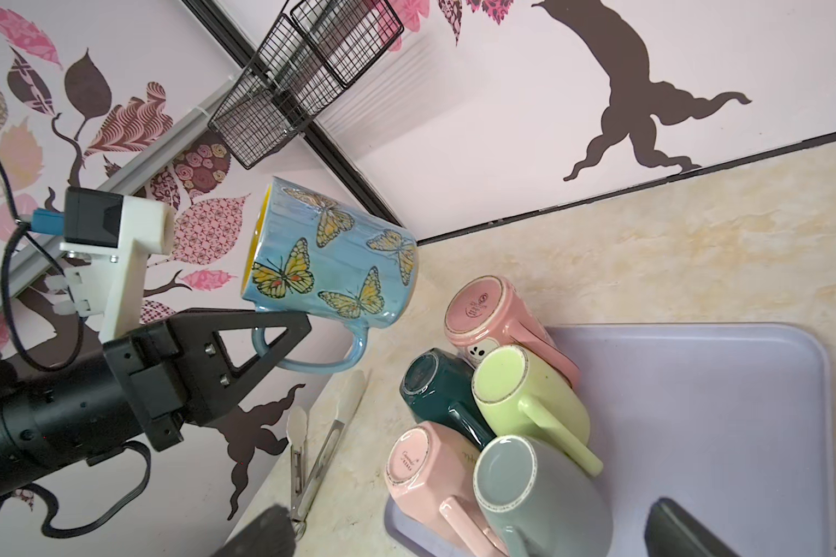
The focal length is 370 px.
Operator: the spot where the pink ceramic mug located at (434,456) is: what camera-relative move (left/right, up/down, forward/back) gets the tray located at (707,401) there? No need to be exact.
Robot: left by 0.23 metres, down by 0.04 metres, back by 0.01 metres
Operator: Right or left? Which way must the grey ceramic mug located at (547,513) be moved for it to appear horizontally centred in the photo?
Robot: left
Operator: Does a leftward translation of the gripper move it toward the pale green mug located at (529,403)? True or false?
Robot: false
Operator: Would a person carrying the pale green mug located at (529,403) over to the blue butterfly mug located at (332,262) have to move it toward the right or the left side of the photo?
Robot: left
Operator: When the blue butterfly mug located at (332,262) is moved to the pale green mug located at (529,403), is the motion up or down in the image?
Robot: down
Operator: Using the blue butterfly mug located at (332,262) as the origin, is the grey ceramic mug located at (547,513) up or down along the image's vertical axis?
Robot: down
